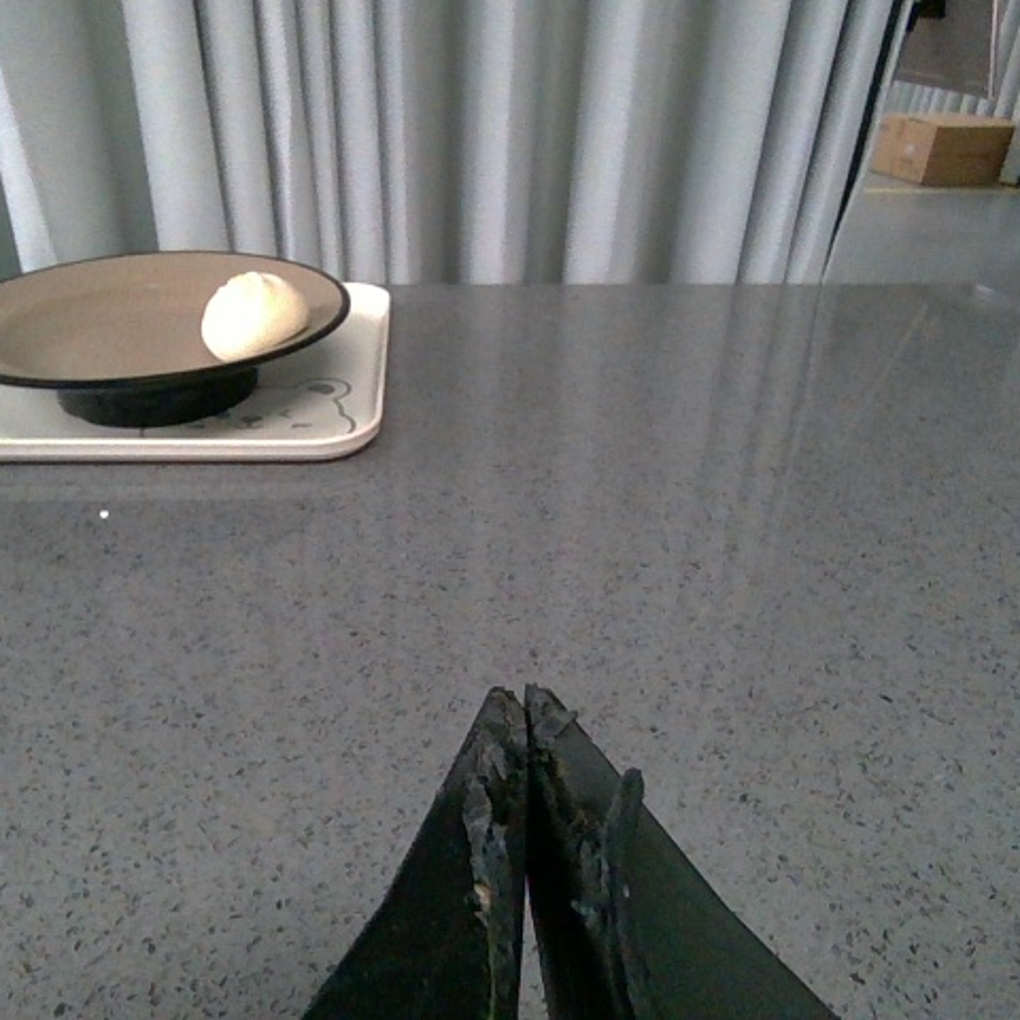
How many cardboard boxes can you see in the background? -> One
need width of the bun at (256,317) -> 5.8 cm
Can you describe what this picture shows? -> A dark gripper points across a speckled grey tabletop toward a brown dish holding a pale bun on a white tray, with light grey curtains behind.
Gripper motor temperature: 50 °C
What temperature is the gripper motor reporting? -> 50 °C
